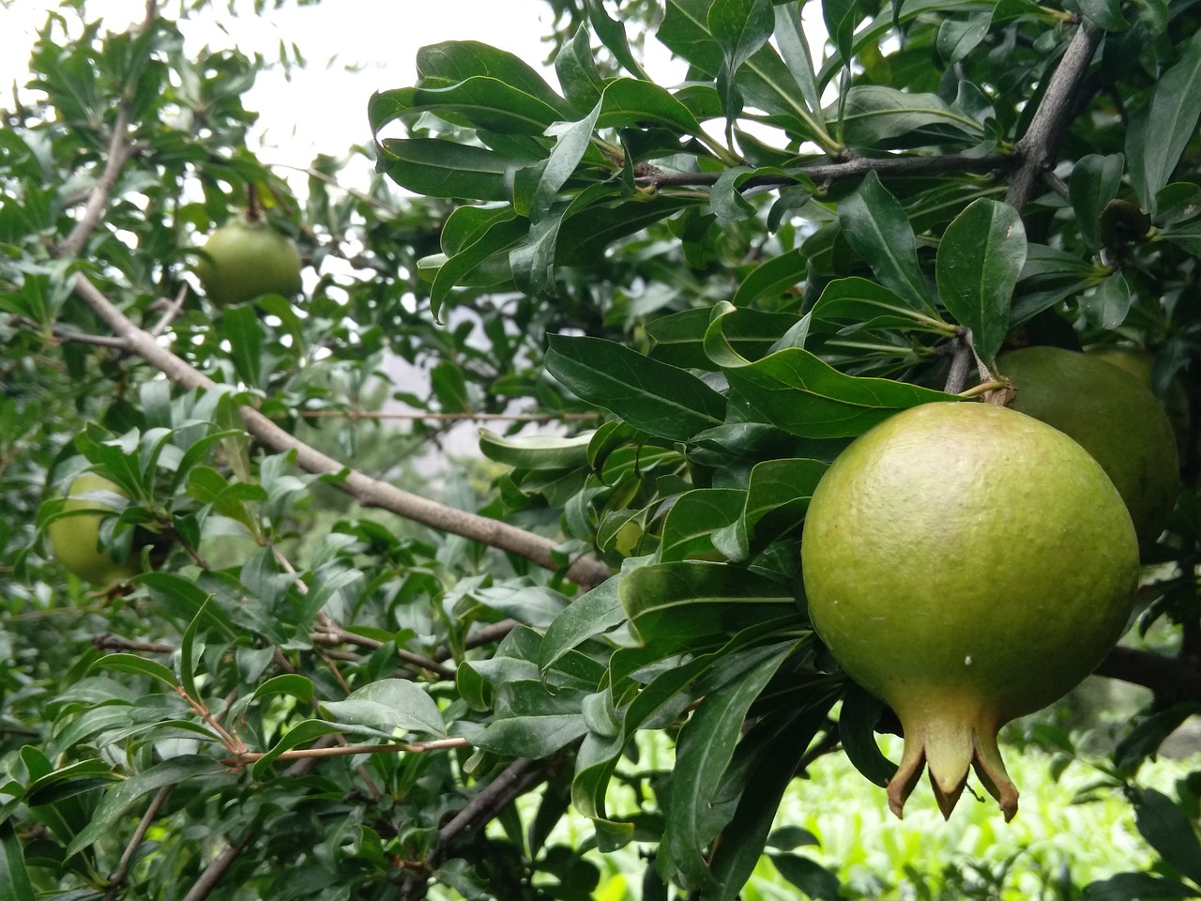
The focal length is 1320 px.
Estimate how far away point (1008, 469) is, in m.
0.298
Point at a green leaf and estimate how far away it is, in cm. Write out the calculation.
Location: (710, 764)
Endpoints: (681, 879), (755, 649)
Span in the image = sqrt((755 - 681)^2 + (879 - 649)^2) = 242 px
Physical span: about 6.2 cm
Depth = focal length * physical span / span in the image = 1320 * 6.2 / 242 = 33.8 cm
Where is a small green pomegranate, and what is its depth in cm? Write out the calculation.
Location: (967, 579)
Endpoints: (949, 814), (978, 403)
Span in the image = sqrt((978 - 949)^2 + (814 - 403)^2) = 412 px
Physical span: about 9.3 cm
Depth = focal length * physical span / span in the image = 1320 * 9.3 / 412 = 29.8 cm
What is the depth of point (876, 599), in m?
0.297
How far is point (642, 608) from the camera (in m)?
0.326
